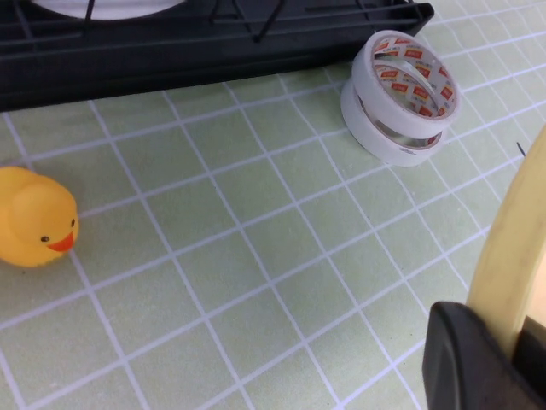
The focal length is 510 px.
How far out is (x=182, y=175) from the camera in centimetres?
33.2

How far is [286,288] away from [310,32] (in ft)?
0.682

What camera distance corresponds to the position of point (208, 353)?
0.285 meters

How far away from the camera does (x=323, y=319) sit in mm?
322

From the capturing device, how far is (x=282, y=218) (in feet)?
1.141

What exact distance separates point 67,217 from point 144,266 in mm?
53

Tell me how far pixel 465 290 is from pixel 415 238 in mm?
52

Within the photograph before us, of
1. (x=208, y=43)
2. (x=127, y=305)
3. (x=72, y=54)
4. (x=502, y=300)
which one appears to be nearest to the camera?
(x=502, y=300)

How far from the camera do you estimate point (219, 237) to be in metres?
0.322

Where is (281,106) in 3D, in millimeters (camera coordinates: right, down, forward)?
(9, -81, 397)

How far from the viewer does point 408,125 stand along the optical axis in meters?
0.396

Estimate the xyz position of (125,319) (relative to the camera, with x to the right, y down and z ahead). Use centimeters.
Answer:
(-7.7, 5.8, 27.7)

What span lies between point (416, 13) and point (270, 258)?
287 mm

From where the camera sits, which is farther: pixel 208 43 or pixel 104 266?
pixel 208 43

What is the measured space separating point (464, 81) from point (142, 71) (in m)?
0.329

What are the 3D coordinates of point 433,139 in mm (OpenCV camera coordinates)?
(134, -59, 423)

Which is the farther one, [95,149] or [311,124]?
[311,124]

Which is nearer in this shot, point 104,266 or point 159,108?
point 104,266

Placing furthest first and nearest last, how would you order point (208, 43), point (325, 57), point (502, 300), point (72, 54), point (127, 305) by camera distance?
point (325, 57), point (208, 43), point (72, 54), point (127, 305), point (502, 300)

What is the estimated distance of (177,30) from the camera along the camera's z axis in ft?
1.188

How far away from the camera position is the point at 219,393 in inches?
10.93

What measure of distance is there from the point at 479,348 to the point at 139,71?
30.1cm

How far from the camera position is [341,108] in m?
0.417
